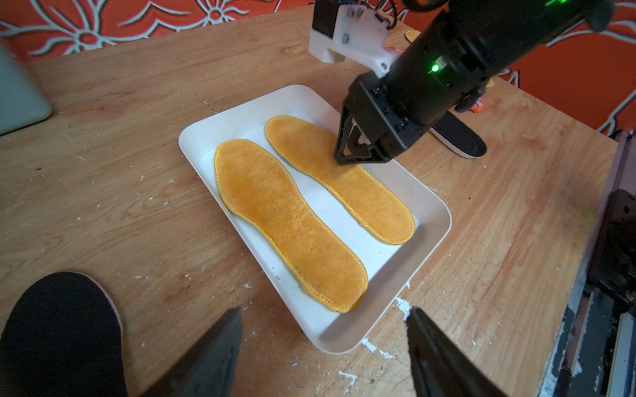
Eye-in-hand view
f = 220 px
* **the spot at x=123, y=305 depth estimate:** 7.6 inches
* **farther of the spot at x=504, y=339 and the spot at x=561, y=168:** The spot at x=561, y=168
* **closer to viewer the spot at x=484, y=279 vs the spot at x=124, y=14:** The spot at x=484, y=279
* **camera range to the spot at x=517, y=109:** 17.5 inches
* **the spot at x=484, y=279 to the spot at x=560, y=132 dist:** 14.9 inches
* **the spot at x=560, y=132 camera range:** 16.6 inches
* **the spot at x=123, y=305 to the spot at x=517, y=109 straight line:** 26.2 inches
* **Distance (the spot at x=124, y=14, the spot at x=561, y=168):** 31.1 inches
